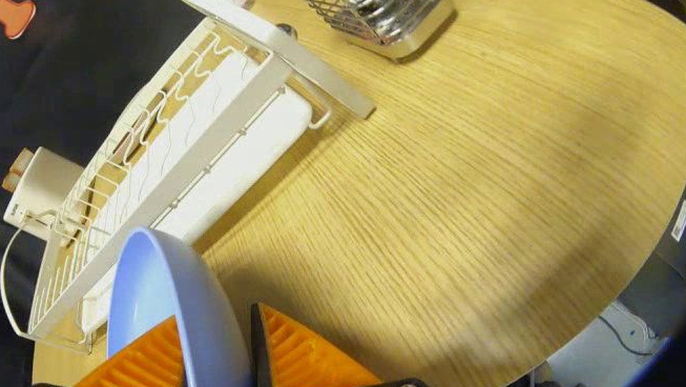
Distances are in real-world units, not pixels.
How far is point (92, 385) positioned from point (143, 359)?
0.02 metres

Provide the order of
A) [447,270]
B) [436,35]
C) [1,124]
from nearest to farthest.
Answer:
[447,270] < [436,35] < [1,124]

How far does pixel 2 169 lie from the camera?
0.63 metres

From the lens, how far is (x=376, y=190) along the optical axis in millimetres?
203

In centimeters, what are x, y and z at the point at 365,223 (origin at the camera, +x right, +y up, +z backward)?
(1.3, -1.9, -19.7)

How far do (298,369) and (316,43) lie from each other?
32.9cm

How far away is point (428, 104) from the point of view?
20.7 centimetres

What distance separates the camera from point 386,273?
174 millimetres

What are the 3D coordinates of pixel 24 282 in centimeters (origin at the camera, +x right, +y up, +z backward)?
(-91.4, -35.1, -67.4)

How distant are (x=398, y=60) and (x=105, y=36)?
72.4 centimetres

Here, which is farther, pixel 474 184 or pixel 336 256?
pixel 336 256

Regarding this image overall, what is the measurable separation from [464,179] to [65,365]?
1.696 ft

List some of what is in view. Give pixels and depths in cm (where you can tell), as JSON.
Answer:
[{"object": "bench", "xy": [487, 176], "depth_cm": 16.7}, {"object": "dish rack", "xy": [183, 144]}]

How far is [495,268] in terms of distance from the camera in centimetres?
14.4

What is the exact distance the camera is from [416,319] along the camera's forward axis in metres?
0.15

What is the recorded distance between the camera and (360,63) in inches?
10.44

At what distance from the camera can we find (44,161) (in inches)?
19.50
